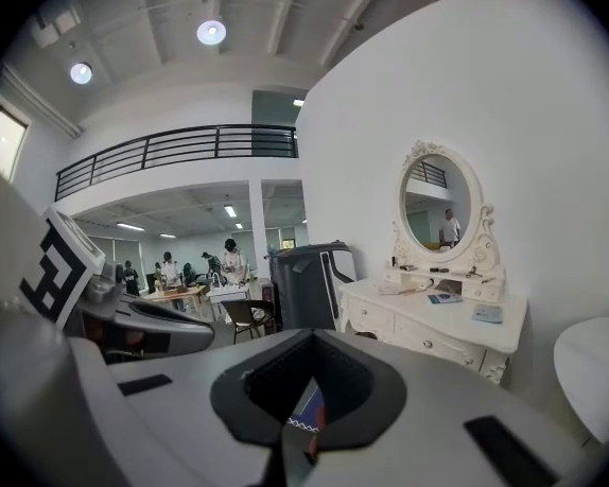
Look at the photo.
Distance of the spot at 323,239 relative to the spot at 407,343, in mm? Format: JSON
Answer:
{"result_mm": 1831}
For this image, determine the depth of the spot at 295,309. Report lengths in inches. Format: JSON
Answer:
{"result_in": 45.5}
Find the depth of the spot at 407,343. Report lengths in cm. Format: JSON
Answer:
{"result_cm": 53.1}
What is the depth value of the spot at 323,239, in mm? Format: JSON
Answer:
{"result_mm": 2288}
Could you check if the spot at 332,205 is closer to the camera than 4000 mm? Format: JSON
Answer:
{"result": true}
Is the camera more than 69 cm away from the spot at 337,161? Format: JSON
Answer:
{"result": true}
